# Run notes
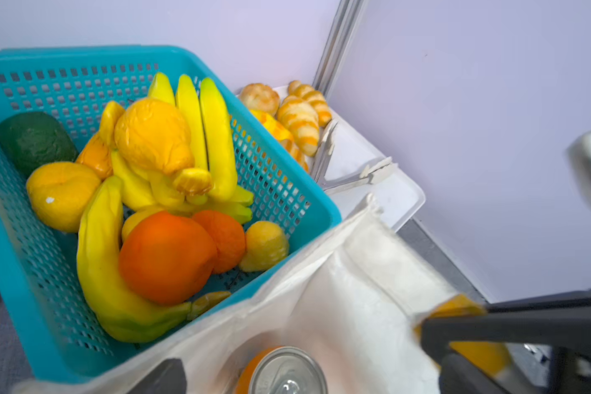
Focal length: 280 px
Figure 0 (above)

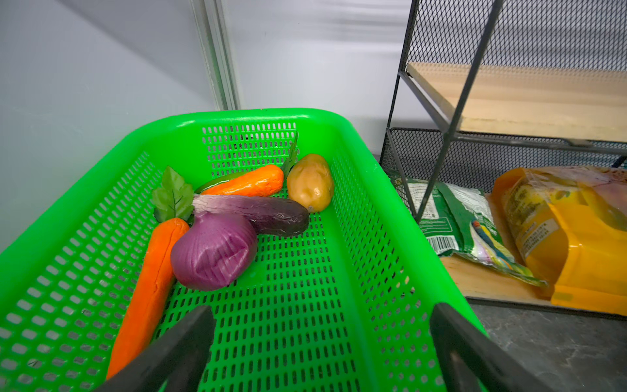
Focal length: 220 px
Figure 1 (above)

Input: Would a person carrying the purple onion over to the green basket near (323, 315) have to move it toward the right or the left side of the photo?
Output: right
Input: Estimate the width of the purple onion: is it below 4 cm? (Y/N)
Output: N
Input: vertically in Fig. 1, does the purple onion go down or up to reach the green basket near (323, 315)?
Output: down
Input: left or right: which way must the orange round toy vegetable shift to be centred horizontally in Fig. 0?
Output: right
